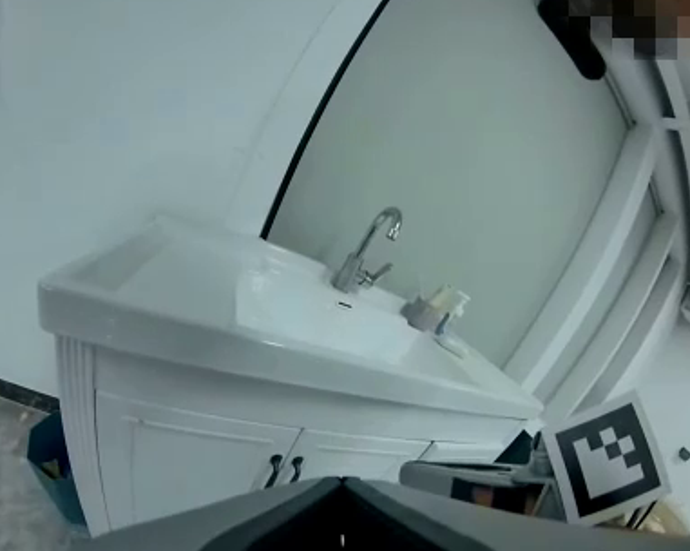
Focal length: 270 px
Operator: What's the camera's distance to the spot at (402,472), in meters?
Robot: About 0.185 m from the camera.
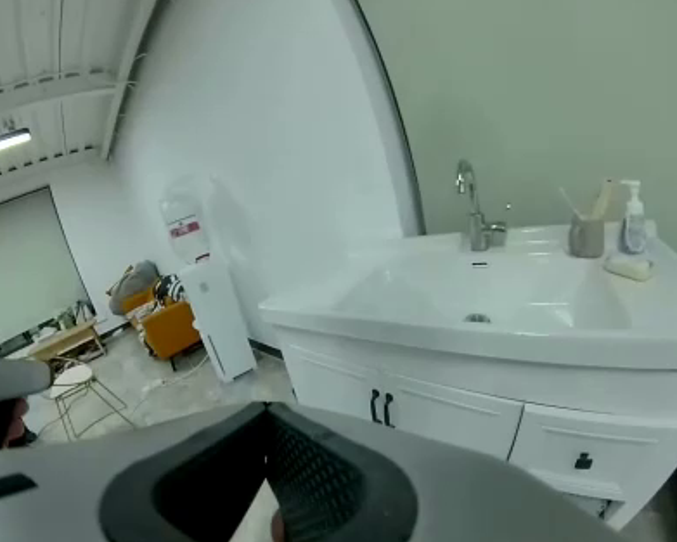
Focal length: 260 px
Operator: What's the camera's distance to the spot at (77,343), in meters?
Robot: About 2.121 m from the camera.
